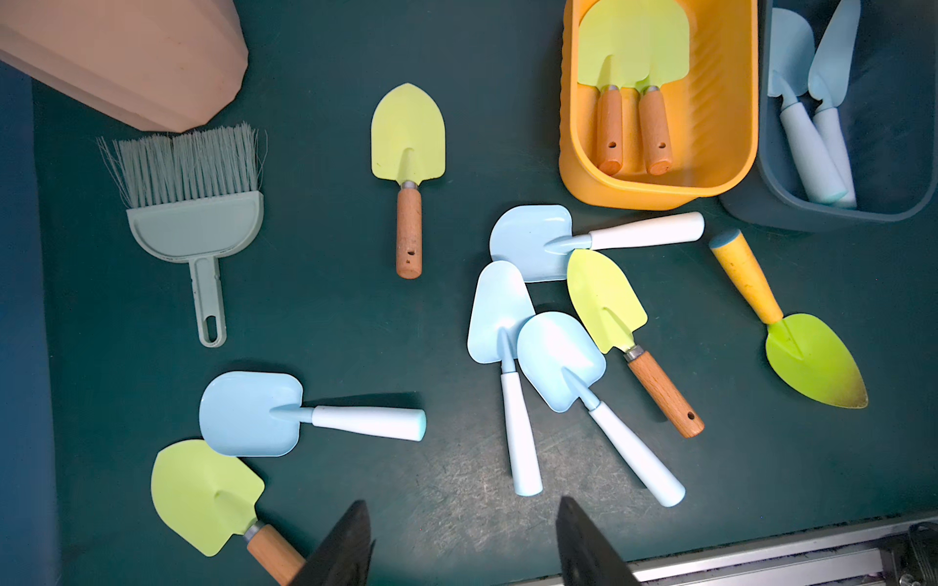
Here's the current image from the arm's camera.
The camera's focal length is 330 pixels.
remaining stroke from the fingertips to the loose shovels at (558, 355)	0.198 meters.
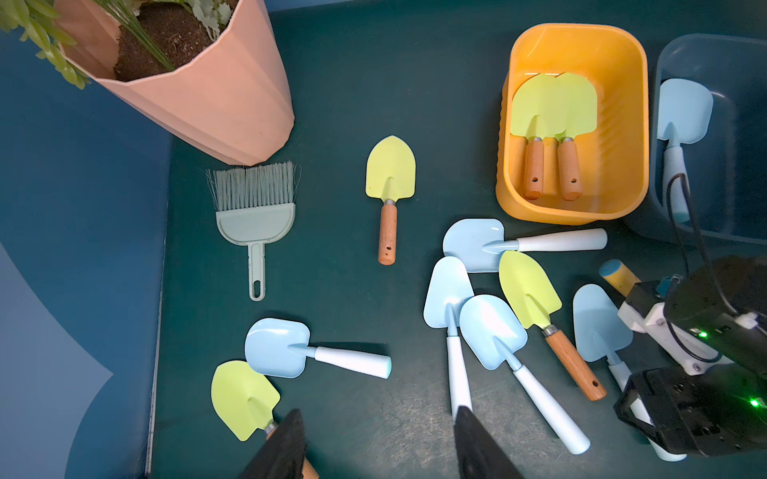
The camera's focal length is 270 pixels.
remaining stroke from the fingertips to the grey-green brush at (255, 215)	0.315 meters.
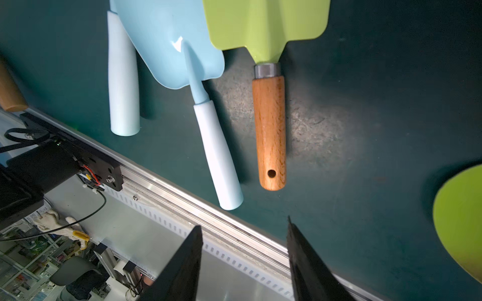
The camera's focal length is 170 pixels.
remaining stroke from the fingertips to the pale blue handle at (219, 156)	0.069 meters.
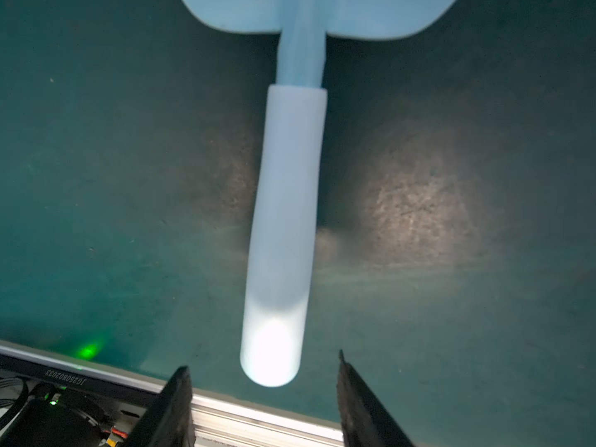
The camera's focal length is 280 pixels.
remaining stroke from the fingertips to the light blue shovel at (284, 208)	0.017 meters.
